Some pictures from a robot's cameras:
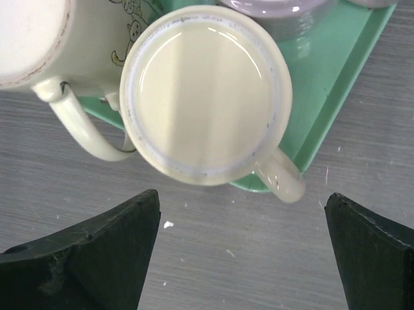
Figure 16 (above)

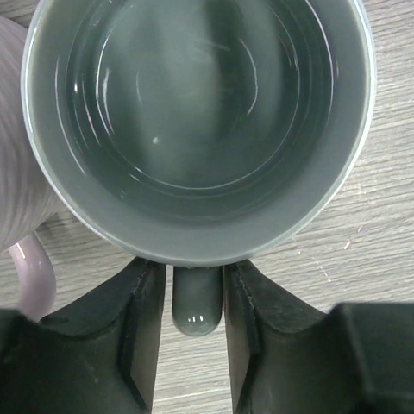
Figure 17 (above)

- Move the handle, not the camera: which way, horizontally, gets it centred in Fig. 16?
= left
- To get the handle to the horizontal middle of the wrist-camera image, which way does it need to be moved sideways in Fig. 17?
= right
